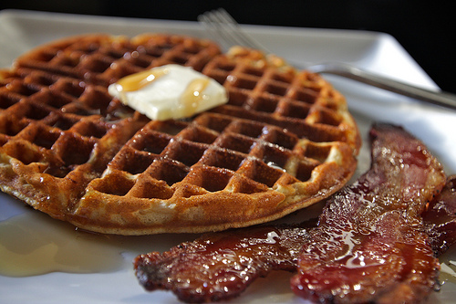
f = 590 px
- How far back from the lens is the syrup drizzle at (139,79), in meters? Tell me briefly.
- Looks like 0.265 m.
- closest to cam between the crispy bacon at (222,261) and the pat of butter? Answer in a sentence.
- The crispy bacon sits closer.
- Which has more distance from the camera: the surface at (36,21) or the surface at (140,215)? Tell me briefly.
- The surface at (36,21), I'd say.
